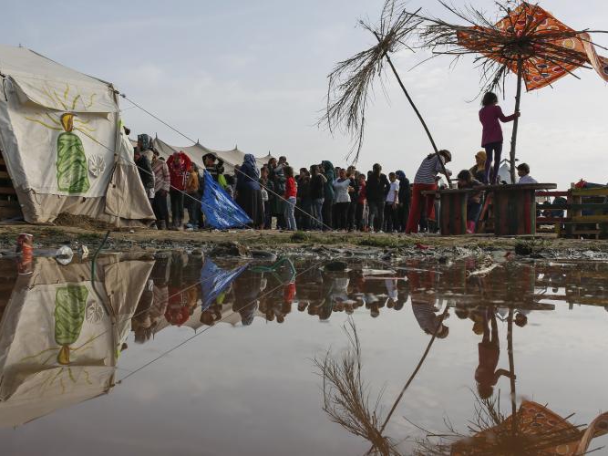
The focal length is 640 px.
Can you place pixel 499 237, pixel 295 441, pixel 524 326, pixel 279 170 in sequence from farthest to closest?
pixel 279 170
pixel 499 237
pixel 524 326
pixel 295 441

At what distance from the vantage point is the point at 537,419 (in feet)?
4.78

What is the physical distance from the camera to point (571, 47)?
8076 mm

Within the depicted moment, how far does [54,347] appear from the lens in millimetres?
2135

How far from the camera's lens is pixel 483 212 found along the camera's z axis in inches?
401

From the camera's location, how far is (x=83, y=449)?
4.10ft

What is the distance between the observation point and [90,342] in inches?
87.4

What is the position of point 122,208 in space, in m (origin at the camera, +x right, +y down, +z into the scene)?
(-3.16, -0.34, 11.10)

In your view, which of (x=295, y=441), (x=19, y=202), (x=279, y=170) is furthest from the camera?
(x=279, y=170)

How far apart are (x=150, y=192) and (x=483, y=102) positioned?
6.20 metres

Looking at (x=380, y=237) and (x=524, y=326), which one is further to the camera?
(x=380, y=237)

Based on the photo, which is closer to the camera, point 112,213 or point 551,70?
point 551,70

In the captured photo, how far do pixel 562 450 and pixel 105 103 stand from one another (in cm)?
1076

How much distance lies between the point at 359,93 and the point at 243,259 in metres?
3.30

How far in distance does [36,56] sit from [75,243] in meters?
5.89

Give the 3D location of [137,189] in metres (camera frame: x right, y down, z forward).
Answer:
(-2.94, -0.68, 11.24)

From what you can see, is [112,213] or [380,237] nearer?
[380,237]

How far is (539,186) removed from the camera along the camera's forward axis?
7771 mm

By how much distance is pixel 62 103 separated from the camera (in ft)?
33.9

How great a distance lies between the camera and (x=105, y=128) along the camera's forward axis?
11057mm

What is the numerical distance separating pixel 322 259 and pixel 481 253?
175 centimetres

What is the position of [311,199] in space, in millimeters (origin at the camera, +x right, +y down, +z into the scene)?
(151, -595, 13228)

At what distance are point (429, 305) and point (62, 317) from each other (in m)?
1.67
